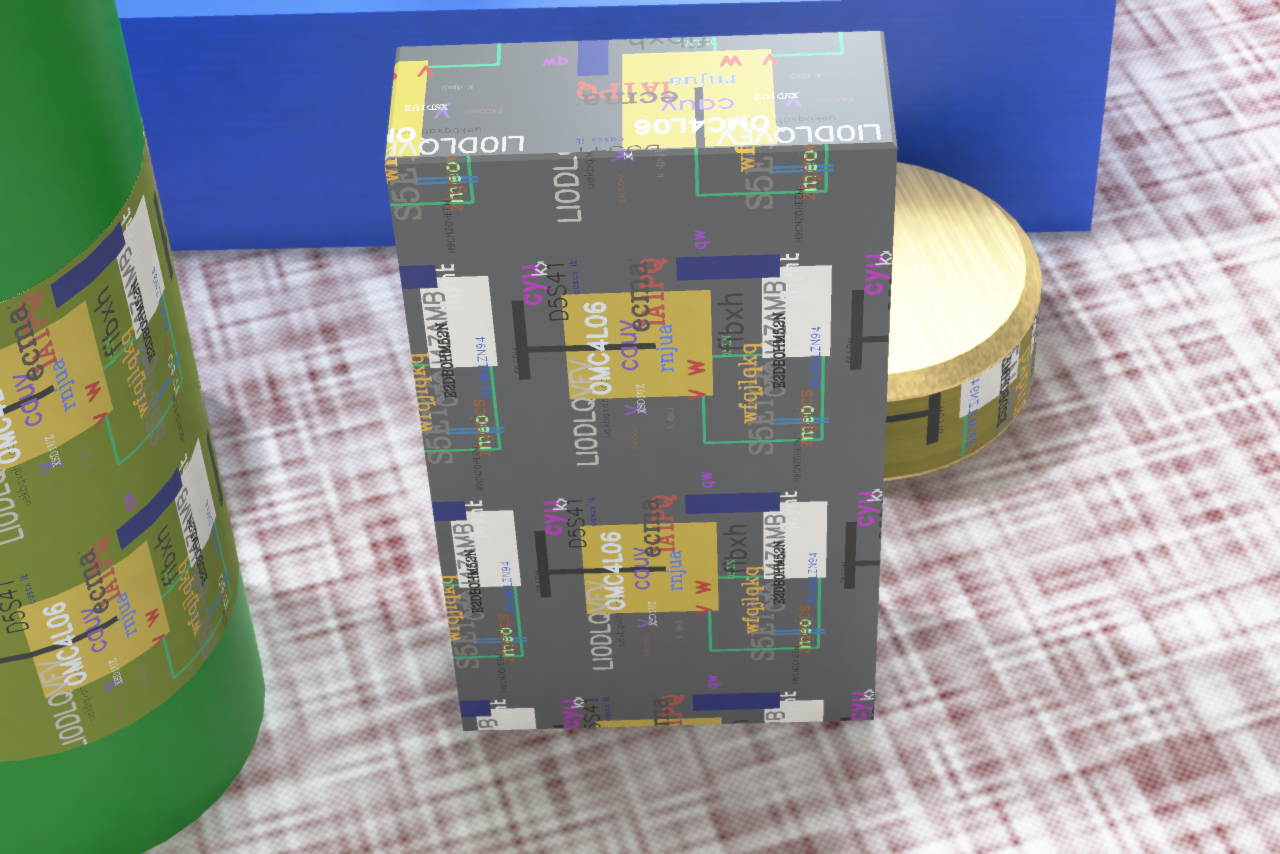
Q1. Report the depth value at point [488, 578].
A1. 52.9 cm

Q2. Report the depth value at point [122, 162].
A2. 45.1 cm

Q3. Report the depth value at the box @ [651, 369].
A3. 48.8 cm

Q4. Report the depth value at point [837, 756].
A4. 55.7 cm

